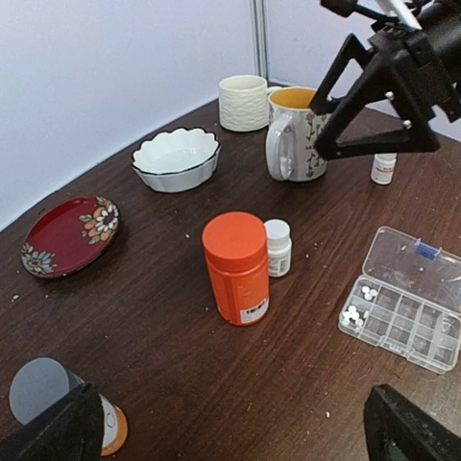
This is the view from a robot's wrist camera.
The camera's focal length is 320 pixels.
1. The red plate at (70, 237): still ahead of the fingertips after they advance 0.53 meters in the direction they face?
No.
2. Robot self-check: advance 0.13 meters in gripper direction; still short of the small white bottle at (277, 230)?
Yes.
3. Estimate the left/right move needed to align the gripper with the small white bottle at (277, 230). Reply in plain English.
For the small white bottle at (277, 230): 0.042 meters to the right.
4. Distance between end-effector fingertips and the pill box at (422, 283)? Answer in a sentence.
I'd put it at 0.310 meters.
5. Please report the distance between the fingertips and the orange bottle at (234, 239). Tell me briefly.
Looks like 0.167 meters.
6. what sideways move puts the gripper in line with the red plate at (70, 237)? Tell me briefly.
Maybe 0.234 meters to the left.
